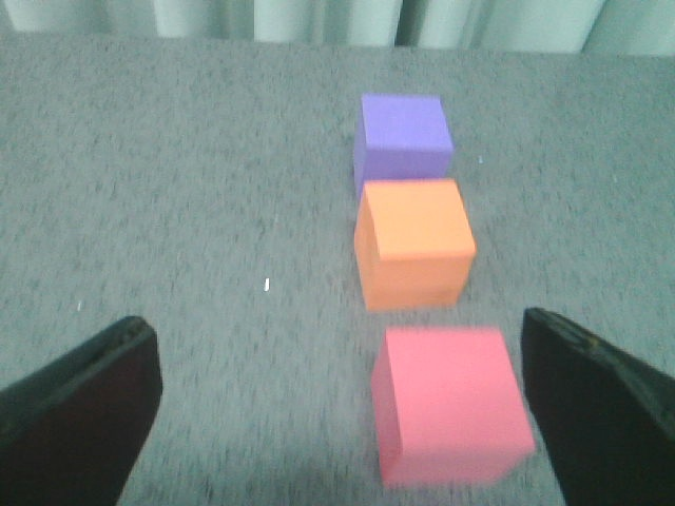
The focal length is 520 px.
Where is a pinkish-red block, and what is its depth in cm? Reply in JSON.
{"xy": [450, 416], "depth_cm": 23.4}
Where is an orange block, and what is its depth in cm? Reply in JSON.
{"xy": [413, 237], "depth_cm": 29.9}
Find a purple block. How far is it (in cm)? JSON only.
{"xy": [404, 141], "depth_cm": 35.4}
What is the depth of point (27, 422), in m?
0.063
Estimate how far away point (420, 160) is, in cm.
36.0
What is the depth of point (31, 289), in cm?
32.4
